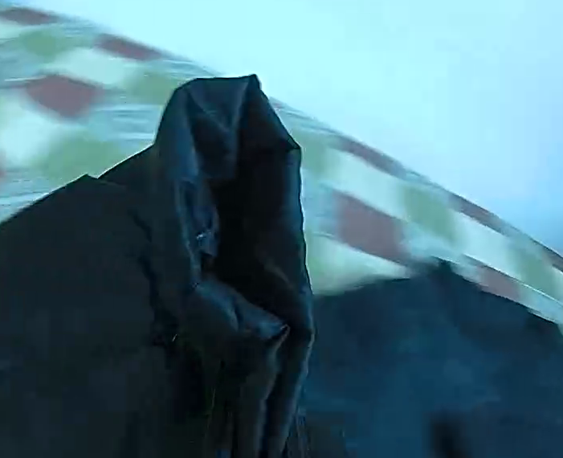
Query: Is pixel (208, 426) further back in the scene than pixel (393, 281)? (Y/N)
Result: N
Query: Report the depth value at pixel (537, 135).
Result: 0.665 m
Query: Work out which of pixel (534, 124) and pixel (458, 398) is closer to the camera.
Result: pixel (458, 398)
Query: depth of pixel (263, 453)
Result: 0.085 m
